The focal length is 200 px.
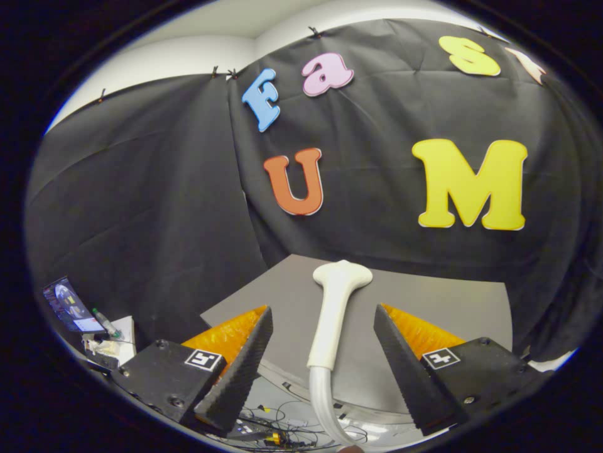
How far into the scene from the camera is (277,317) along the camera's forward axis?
265 mm

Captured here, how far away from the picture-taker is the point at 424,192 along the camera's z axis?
0.477 meters

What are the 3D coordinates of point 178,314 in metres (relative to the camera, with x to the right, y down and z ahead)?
(-0.645, 0.499, 0.782)

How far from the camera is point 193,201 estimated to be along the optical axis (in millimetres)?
773

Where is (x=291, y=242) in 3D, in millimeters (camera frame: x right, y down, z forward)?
(-40, 74, 815)

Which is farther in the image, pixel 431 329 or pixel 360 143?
pixel 360 143

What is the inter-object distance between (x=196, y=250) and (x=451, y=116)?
3.537ft

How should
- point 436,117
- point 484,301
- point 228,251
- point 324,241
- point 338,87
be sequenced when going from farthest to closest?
1. point 228,251
2. point 324,241
3. point 338,87
4. point 436,117
5. point 484,301

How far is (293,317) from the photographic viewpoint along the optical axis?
0.261 m

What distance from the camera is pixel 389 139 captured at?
18.30 inches

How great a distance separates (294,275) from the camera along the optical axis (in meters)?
0.373

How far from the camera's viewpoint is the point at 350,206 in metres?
0.629

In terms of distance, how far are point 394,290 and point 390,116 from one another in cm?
49.3

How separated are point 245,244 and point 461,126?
3.238 feet

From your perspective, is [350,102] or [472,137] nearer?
[472,137]

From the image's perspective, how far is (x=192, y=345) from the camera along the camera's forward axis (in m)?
0.079

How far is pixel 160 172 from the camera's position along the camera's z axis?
666mm

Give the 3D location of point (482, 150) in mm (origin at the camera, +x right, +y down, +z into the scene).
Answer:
(451, -232, 319)

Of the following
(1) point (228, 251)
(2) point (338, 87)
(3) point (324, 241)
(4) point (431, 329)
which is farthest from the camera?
(1) point (228, 251)

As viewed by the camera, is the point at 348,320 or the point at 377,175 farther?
the point at 377,175

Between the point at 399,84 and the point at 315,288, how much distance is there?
61.4 cm

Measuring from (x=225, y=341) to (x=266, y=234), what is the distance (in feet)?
2.747

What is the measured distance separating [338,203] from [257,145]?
430 mm
